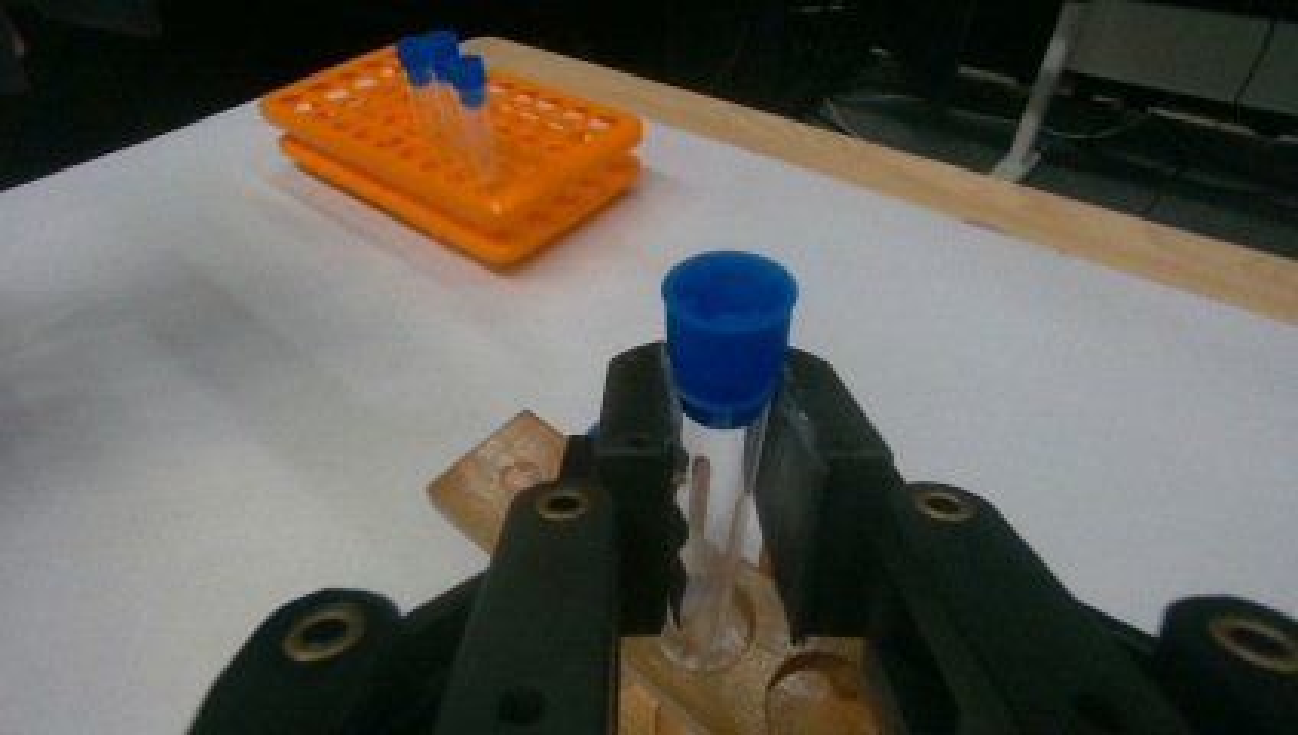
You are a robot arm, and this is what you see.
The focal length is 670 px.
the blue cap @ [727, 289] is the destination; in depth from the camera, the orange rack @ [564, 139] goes closer
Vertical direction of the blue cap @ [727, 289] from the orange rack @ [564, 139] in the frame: down
